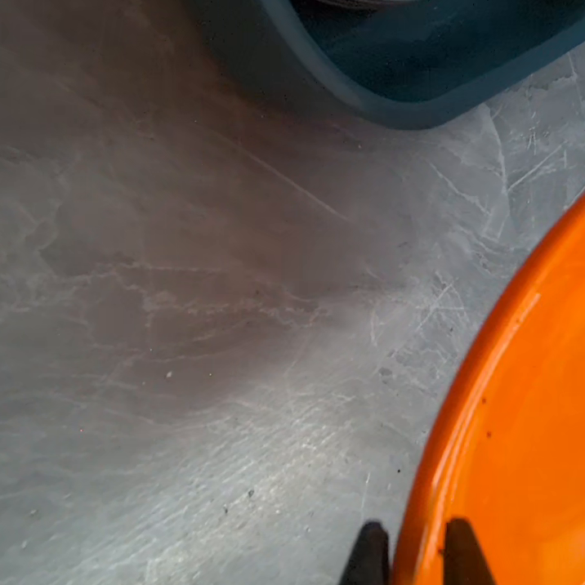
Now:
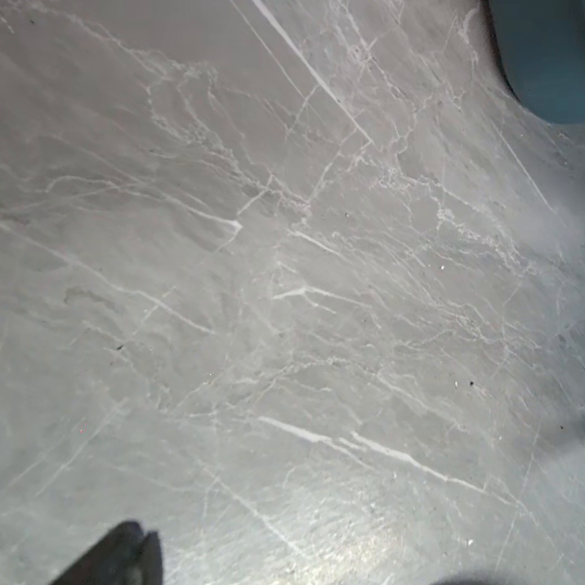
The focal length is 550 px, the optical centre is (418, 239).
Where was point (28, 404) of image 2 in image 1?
out of view
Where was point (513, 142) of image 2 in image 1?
[264, 150]
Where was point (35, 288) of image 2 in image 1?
out of view
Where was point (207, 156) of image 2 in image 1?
out of view
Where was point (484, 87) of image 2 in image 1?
[194, 85]
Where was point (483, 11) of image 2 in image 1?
out of view
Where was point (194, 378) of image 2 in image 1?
out of view
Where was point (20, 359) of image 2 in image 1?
out of view
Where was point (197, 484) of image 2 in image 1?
out of view
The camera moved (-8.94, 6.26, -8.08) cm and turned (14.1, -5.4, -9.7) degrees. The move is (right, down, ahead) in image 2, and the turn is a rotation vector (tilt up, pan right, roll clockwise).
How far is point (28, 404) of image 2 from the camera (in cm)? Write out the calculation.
Same point in image 1: out of view, so can't triangulate
Estimated depth ≈ 15.9 cm
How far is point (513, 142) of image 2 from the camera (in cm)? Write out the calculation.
Same point in image 1: (264, 150)
Lens distortion: small, but non-square pixels can throw off triangulation
Estimated depth ≈ 30.0 cm
